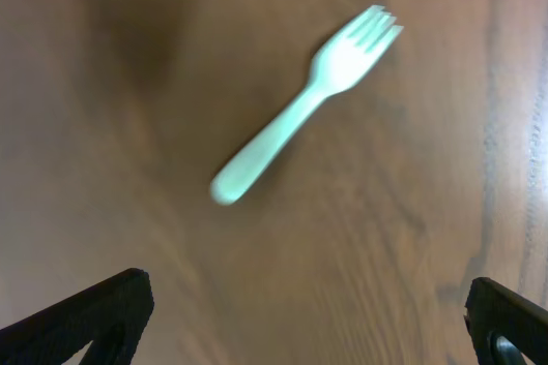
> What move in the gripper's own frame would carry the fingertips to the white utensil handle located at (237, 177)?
4.8 cm to the left, 2.5 cm down, 13.9 cm forward
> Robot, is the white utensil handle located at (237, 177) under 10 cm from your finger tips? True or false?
false
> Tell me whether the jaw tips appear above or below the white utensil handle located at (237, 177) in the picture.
below
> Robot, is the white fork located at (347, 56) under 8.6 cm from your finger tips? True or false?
false
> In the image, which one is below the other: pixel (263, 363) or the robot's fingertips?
pixel (263, 363)
